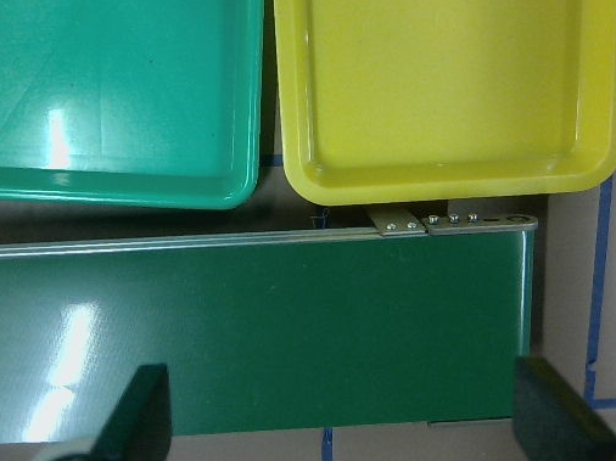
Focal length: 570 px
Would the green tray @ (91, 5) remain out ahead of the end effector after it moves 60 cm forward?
no
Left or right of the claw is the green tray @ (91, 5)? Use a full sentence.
With respect to the fingers, the green tray @ (91, 5) is located on the left.
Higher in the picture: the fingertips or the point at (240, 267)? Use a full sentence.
In the picture, the point at (240, 267) appears higher than the fingertips.
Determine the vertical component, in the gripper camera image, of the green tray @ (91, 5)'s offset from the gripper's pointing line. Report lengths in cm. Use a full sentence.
On the wrist cam picture, the green tray @ (91, 5) is away from where the fingers aim, vertically, by 15.2 cm up.
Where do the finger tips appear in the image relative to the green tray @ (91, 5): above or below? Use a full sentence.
In the image, the finger tips are below the green tray @ (91, 5).
